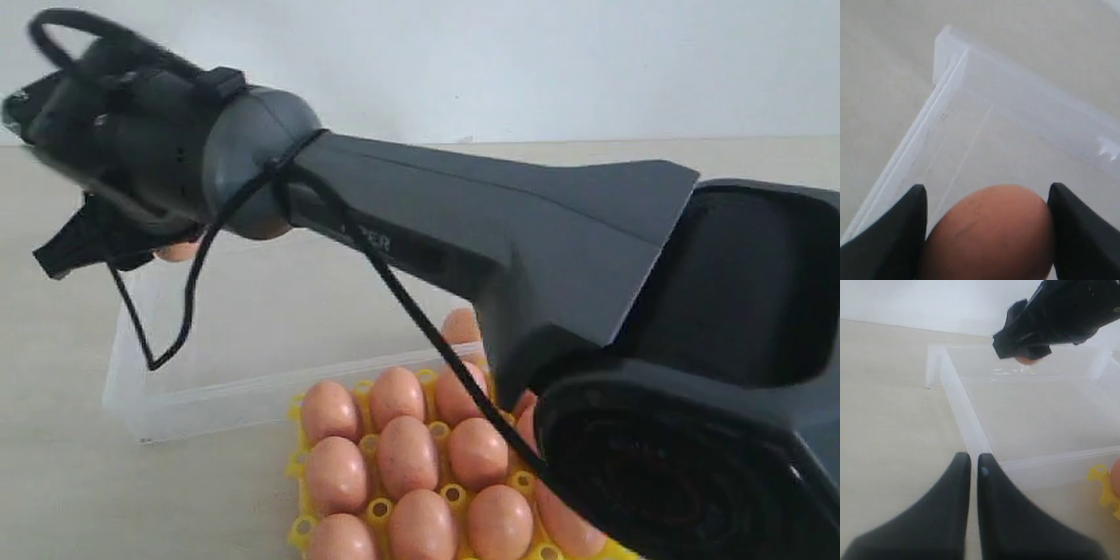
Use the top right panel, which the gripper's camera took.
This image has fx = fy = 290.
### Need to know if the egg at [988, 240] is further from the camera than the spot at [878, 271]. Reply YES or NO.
YES

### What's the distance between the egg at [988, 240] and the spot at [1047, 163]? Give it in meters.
Roughly 0.204 meters in a straight line.

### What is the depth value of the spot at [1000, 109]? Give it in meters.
Its depth is about 0.289 meters.

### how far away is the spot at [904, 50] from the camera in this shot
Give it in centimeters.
I'd estimate 28.6 centimeters.

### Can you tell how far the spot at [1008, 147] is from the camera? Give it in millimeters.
279 millimeters.

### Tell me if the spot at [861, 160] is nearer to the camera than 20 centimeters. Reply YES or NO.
NO

